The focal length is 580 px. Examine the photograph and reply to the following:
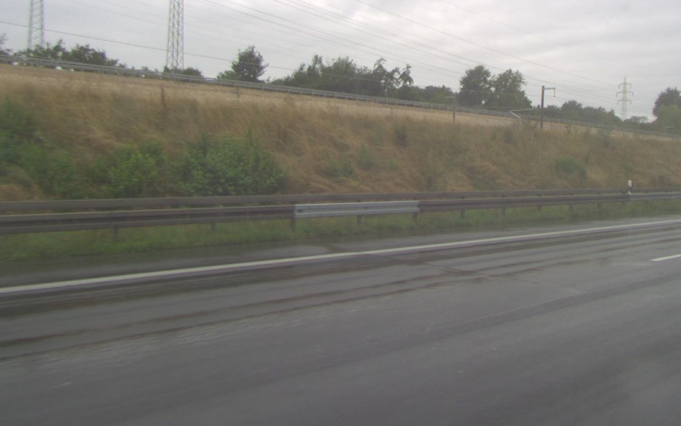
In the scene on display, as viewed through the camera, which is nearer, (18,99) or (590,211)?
(18,99)

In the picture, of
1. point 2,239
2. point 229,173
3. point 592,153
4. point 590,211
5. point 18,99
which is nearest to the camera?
point 2,239

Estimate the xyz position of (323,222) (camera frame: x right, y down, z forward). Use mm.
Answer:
(-393, 227, 14105)

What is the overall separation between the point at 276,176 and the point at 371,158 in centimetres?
499

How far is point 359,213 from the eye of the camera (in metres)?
15.2

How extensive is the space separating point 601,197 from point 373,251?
1447cm

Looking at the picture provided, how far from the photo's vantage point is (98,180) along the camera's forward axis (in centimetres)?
1480

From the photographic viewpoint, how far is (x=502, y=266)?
29.1 ft

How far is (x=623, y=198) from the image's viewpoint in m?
22.4

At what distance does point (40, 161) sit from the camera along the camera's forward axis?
1421 cm

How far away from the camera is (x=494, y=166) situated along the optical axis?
78.8 feet

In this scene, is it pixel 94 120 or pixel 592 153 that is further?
pixel 592 153

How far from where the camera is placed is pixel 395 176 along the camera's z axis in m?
20.6

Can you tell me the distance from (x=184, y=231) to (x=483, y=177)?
14521mm

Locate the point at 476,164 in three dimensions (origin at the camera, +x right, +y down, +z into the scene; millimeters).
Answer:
(5740, -1963, 24060)

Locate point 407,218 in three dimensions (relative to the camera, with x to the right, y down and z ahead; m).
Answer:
(1.87, 0.13, 16.07)

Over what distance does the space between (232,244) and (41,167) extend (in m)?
5.19

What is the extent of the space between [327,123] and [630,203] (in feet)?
43.1

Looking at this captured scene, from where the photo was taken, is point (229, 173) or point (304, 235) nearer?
point (304, 235)

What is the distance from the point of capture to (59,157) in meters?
14.5

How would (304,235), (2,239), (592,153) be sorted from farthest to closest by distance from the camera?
(592,153), (304,235), (2,239)

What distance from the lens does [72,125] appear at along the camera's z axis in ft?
54.8

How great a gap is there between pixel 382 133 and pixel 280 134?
15.8 feet
